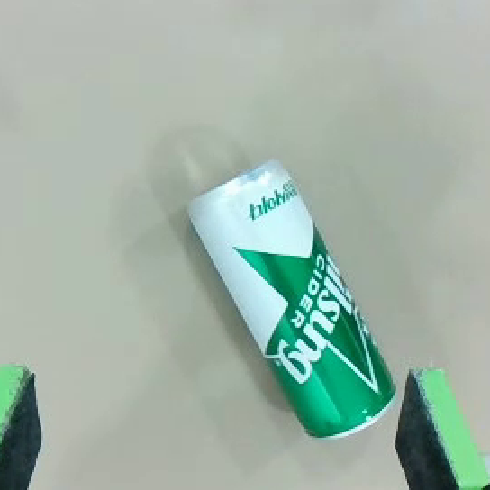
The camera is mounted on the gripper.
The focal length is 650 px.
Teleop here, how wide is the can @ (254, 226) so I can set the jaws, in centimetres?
5.0 centimetres
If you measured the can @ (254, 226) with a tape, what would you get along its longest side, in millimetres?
132 millimetres
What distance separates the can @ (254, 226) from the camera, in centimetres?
29.1 centimetres
